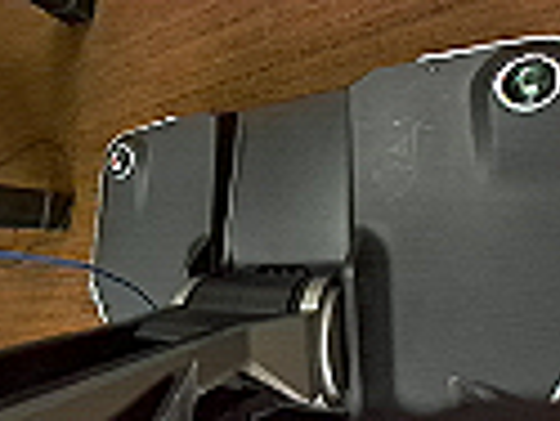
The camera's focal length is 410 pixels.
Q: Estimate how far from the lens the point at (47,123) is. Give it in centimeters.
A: about 93.0 cm
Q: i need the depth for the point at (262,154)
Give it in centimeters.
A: about 58.2 cm
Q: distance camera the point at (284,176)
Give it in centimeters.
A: about 55.5 cm
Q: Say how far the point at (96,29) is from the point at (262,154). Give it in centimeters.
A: about 62.6 cm
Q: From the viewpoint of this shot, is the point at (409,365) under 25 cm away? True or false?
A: false
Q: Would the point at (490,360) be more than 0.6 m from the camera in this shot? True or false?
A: false
